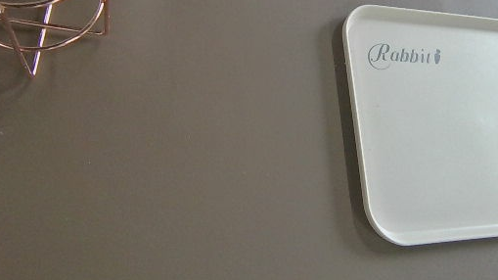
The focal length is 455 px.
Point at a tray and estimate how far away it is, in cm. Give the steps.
Pixel: (446, 160)
Edges: (460, 15), (460, 240)
Size in pixels = 240 − 15 = 225 px
Physical size ≈ 22.7 cm
Distance = focal length × physical size / size in pixels = 455 × 22.7 / 225 = 45.9 cm
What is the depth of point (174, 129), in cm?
35.1
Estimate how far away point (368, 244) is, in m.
0.37
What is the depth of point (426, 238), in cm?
38.7
